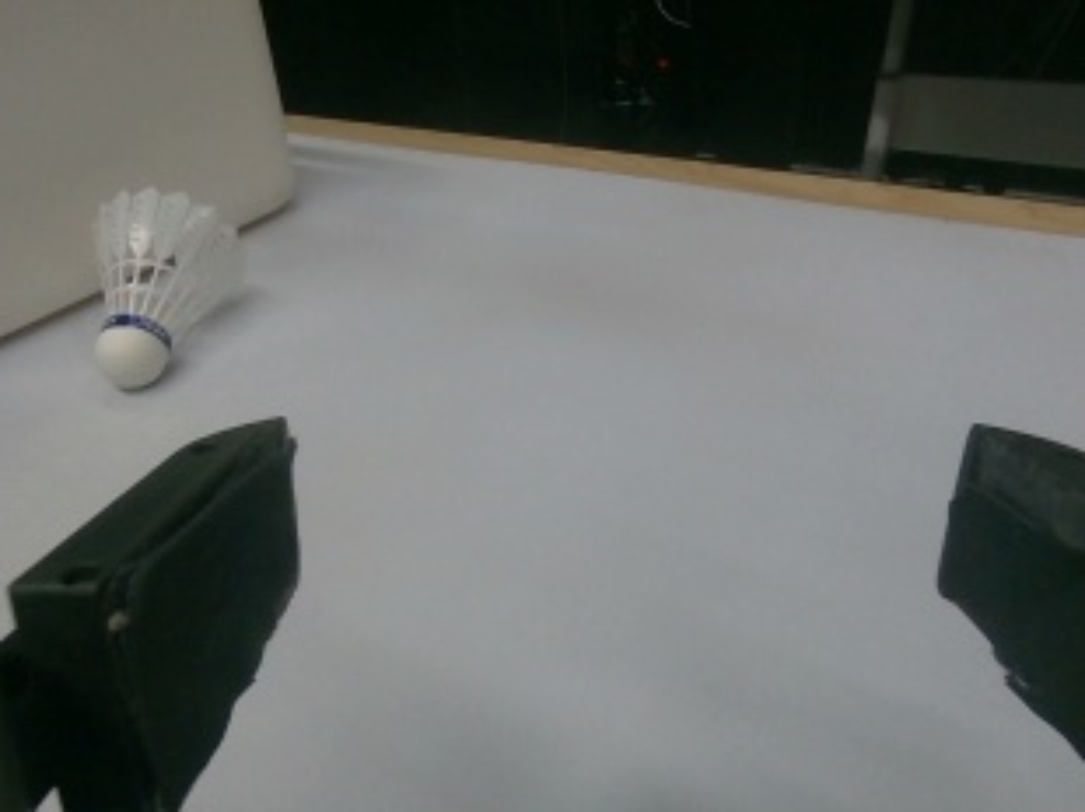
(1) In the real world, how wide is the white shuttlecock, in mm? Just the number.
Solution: 51
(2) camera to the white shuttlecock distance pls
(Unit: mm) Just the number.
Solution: 311
